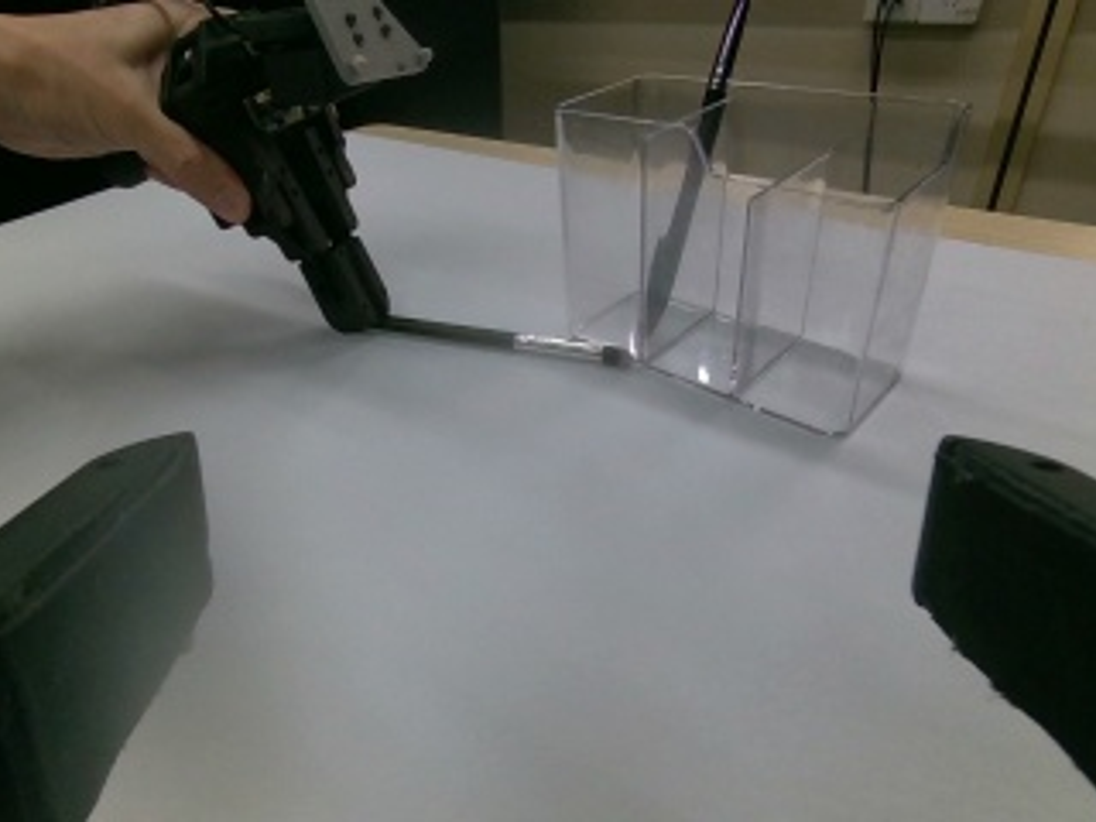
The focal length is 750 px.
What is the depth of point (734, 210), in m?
0.244
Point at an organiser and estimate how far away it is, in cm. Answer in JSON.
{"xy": [751, 234], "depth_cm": 24.1}
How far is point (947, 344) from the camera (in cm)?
30.3
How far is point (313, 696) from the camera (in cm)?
19.8
